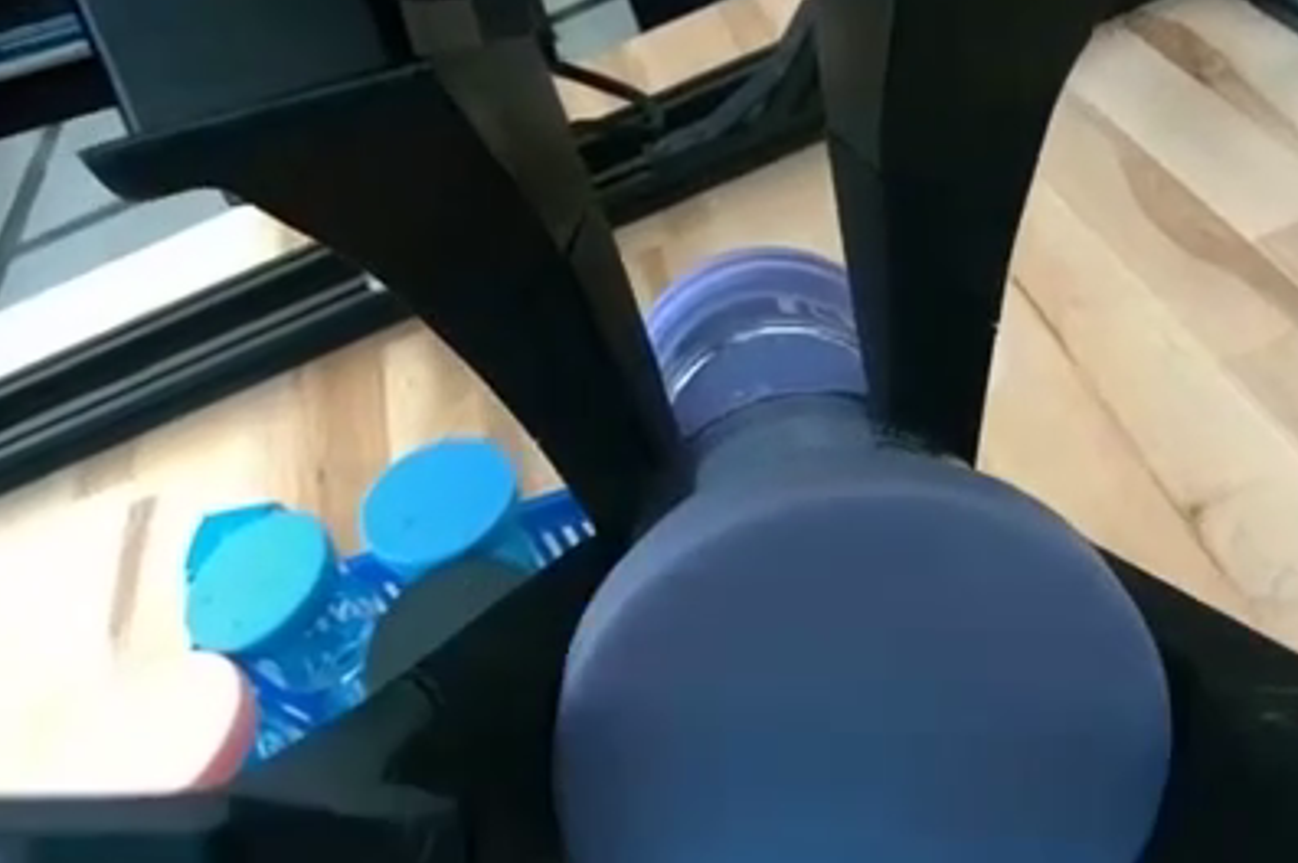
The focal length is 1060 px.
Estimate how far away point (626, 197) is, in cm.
51.8
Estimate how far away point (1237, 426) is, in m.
0.351
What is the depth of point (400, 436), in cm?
46.6
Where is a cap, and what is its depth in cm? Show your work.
Position in the image: (861, 691)
Opposite edges: (560, 706), (1165, 706)
Size in pixels = 1165 - 560 = 605 px
Physical size ≈ 4.1 cm
Depth = focal length · physical size / size in pixels = 1060 · 4.1 / 605 = 7.2 cm
